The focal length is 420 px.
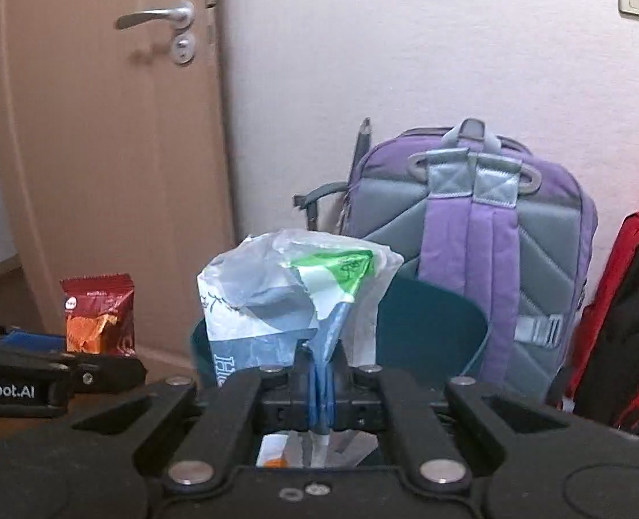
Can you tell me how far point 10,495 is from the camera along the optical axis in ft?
0.136

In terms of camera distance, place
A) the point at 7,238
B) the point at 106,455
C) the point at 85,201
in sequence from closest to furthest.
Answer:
the point at 106,455, the point at 85,201, the point at 7,238

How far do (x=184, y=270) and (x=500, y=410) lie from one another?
2.805 ft

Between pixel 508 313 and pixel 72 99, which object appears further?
pixel 72 99

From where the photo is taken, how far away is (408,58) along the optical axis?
58.7 centimetres

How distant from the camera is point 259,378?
0.098 metres

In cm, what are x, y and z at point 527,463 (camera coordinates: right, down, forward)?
(3.2, 3.2, 5.5)

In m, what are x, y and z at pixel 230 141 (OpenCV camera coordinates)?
(-0.179, -0.236, 0.821)

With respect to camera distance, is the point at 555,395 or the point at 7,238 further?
the point at 7,238

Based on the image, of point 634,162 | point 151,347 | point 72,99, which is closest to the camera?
point 634,162

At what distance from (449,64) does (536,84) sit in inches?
5.17

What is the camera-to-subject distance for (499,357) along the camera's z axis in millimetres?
461

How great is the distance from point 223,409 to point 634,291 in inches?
22.83

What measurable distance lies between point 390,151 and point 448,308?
0.637ft

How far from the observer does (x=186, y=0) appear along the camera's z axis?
61.4 cm

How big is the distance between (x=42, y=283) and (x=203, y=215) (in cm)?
68.5

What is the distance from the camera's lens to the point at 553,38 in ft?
1.519

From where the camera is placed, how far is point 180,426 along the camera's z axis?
0.078m

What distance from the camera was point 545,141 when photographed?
1.741 feet

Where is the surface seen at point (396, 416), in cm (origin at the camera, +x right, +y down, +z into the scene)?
(1.5, 3.0, 7.7)

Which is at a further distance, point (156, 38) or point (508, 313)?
point (156, 38)

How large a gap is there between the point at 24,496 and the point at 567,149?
64.4cm

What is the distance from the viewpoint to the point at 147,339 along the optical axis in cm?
102.4
